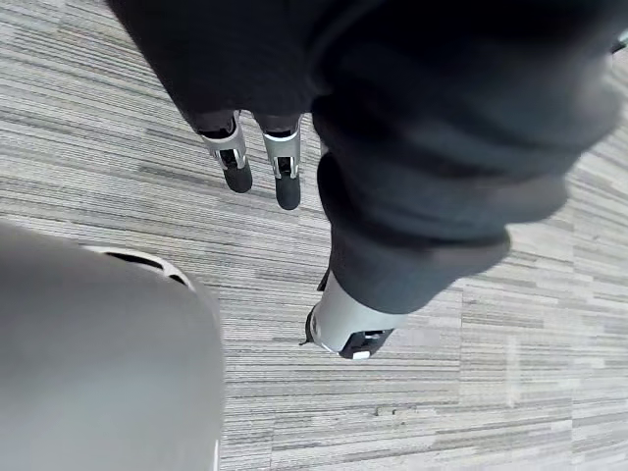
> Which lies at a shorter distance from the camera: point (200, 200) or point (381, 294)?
point (381, 294)
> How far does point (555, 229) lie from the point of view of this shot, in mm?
940
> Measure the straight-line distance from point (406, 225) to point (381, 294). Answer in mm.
40
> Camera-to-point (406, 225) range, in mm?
76
